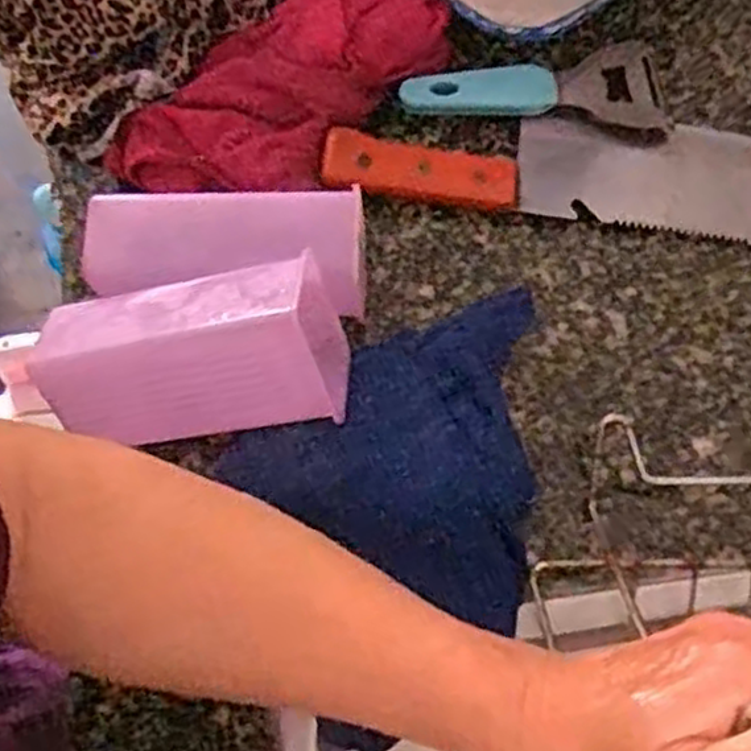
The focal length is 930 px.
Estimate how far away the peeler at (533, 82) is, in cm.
50.3
